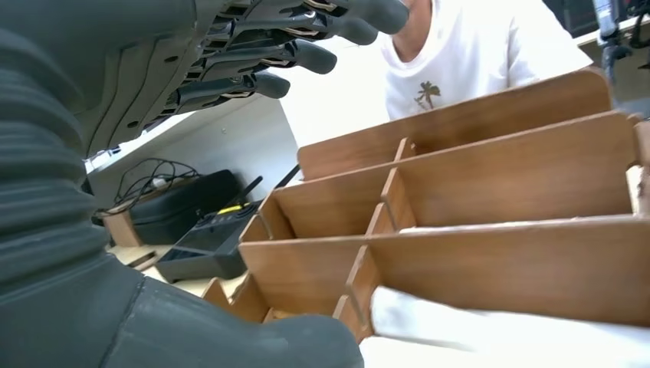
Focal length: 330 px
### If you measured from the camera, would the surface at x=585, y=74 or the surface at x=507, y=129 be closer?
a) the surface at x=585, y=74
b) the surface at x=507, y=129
a)

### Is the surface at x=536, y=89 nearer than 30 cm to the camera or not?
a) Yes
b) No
a)

